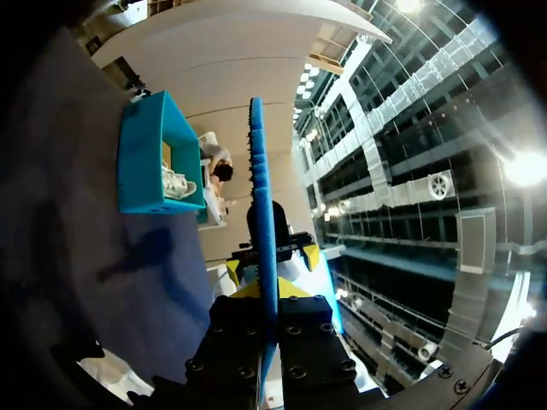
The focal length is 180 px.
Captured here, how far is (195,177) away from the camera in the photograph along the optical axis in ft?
2.201

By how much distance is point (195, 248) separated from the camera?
2.823 ft

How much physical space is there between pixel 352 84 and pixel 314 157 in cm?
336.0

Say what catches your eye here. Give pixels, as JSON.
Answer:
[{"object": "insole", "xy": [258, 196]}]

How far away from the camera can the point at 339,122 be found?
5.349 m

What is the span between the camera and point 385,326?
4.360m

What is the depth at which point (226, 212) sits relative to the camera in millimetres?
2040

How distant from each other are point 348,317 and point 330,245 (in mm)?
3253

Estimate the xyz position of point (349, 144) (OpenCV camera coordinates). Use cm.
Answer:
(230.0, -192.0, 480.4)

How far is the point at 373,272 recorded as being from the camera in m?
5.215

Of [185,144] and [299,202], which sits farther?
[299,202]

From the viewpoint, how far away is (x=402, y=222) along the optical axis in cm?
419.0

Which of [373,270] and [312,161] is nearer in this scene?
[373,270]

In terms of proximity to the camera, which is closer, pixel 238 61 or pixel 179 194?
pixel 179 194

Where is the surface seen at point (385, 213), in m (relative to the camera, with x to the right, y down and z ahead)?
(3.502, 0.147, 4.774)

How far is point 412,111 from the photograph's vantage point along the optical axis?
9.089 feet

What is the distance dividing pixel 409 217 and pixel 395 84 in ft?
11.796

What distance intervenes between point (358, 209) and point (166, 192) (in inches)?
224.15
